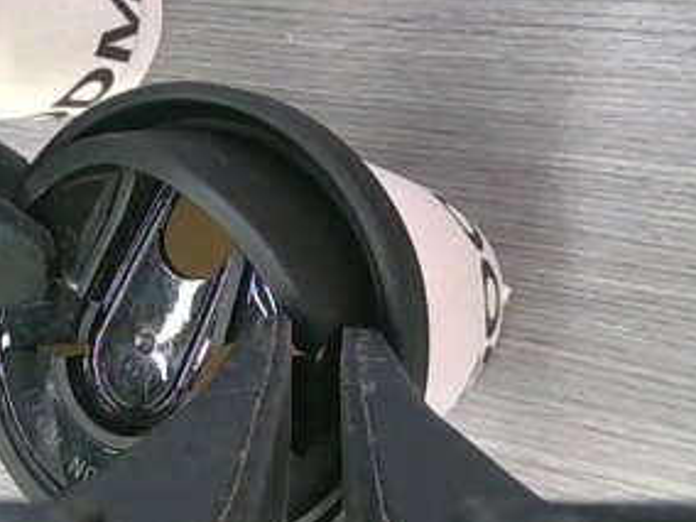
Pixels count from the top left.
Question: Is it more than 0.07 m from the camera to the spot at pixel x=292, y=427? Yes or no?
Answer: Yes

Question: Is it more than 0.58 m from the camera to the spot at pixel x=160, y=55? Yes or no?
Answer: No

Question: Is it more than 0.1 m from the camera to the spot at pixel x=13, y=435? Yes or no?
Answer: Yes

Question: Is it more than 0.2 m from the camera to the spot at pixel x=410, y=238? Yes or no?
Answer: No

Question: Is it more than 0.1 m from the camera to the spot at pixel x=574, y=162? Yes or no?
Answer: Yes

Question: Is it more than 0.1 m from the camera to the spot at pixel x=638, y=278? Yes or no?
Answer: Yes

